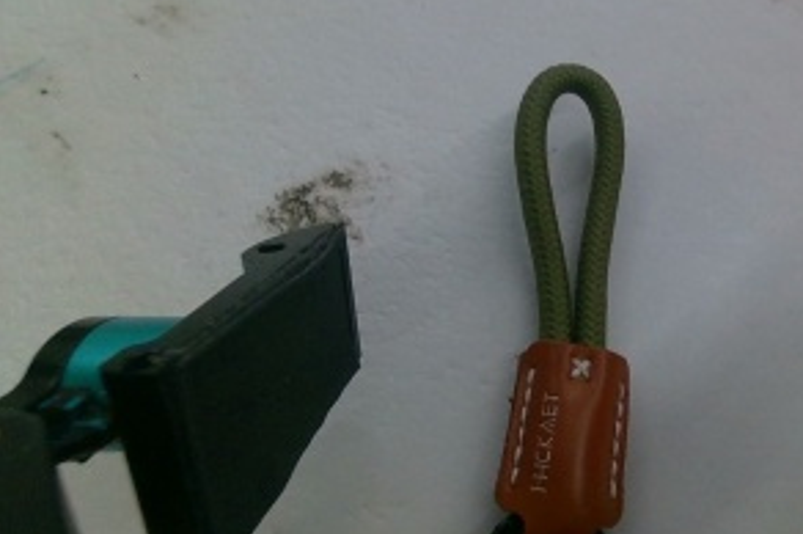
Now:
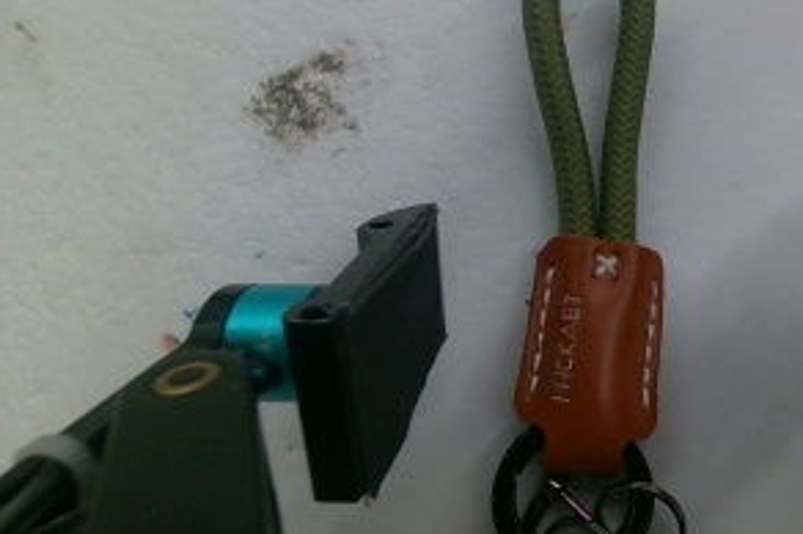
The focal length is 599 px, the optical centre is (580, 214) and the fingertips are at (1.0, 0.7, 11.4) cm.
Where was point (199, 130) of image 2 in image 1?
[215, 235]
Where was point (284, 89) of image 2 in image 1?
[297, 201]
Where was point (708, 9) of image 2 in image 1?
[668, 150]
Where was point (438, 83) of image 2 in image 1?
[435, 202]
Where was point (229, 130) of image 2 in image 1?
[243, 236]
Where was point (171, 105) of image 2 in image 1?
[191, 211]
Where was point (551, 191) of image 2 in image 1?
[533, 301]
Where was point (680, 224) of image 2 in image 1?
[644, 333]
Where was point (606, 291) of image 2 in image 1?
[580, 390]
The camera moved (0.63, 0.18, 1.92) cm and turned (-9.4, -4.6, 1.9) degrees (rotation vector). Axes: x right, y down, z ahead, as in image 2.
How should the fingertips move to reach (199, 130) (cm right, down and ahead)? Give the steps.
In image 1: (215, 235)
Lens distortion: small
With the camera's turn undone = (215, 235) rotated by (9.4, 4.6, -1.9) degrees = (275, 148)
Parallax in x = 275 - 199 = 76 px
Pixels from centre = 275 - 580 = -305 px
Depth = (focal length * move right - pixels from centre * move ahead) / parallax = (599 * 0.63 - (-305) * 1.92) / 76 = (377.37 - (-585.6)) / 76 = 962.97 / 76 = 12.7 cm
Right of the camera = (x - centre x) * depth / focal length = (199 - 580) * 12.7 / 599 = -8.1 cm
Down from the camera = (y - centre y) * depth / focal length = (130 - 214) * 12.7 / 599 = -1.8 cm
From the fingertips = (right, down, depth) - fingertips = (-8.1, -1.8, 12.7) - (1.0, 0.7, 11.4) = (-9.1, -2.5, 1.3) cm
Between the fingers? no
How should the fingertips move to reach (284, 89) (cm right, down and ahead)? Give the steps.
In image 1: (297, 201)
Lens distortion: small
With the camera's turn undone = (297, 201) rotated by (9.4, 4.6, -1.9) degrees = (348, 112)
Parallax in x = 348 - 284 = 64 px
Pixels from centre = 348 - 580 = -232 px
Depth = (focal length * move right - pixels from centre * move ahead) / parallax = (599 * 0.63 - (-232) * 1.92) / 64 = (377.37 - (-445.44)) / 64 = 822.81 / 64 = 12.9 cm
Right of the camera = (x - centre x) * depth / focal length = (284 - 580) * 12.9 / 599 = -6.4 cm
Down from the camera = (y - centre y) * depth / focal length = (89 - 214) * 12.9 / 599 = -2.7 cm
From the fingertips = (right, down, depth) - fingertips = (-6.4, -2.7, 12.9) - (1.0, 0.7, 11.4) = (-7.4, -3.4, 1.5) cm
Between the fingers? no
